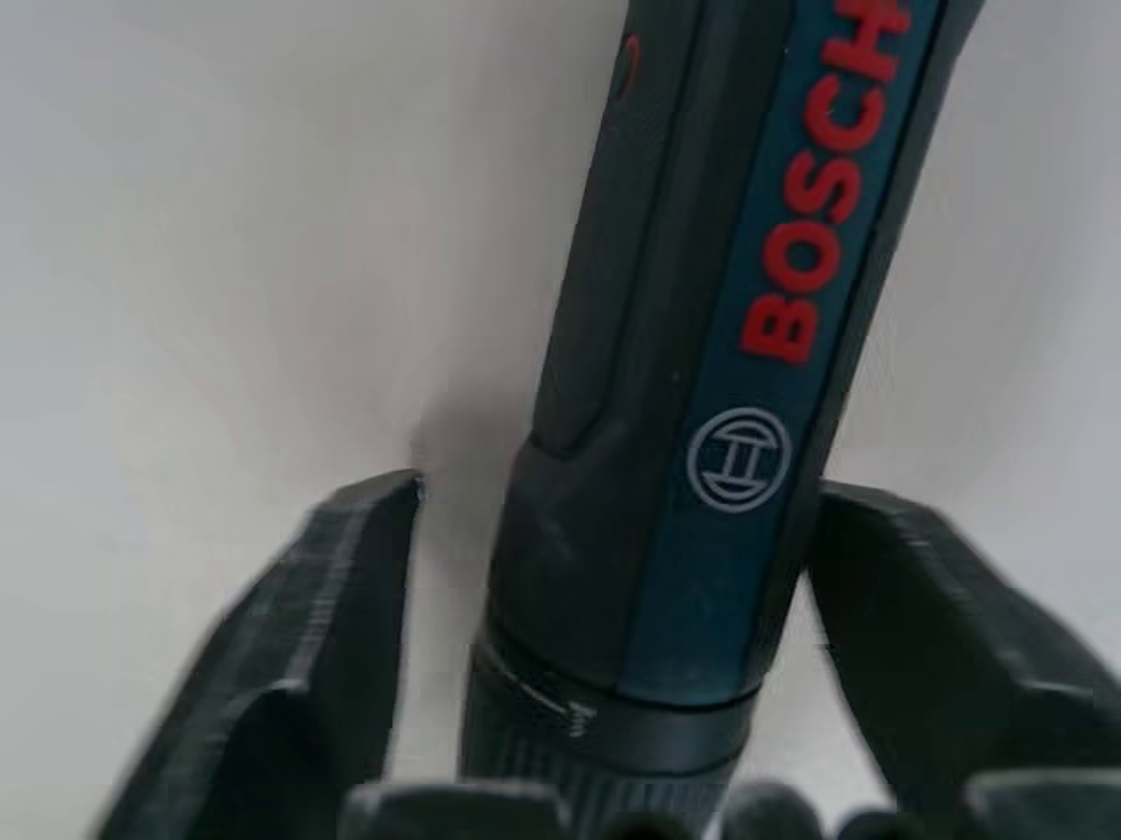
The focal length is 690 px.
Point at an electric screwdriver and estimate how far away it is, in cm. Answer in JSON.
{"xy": [768, 123], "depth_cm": 6.4}
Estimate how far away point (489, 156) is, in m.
0.086
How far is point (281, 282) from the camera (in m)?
0.088
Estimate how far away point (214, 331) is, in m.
0.088
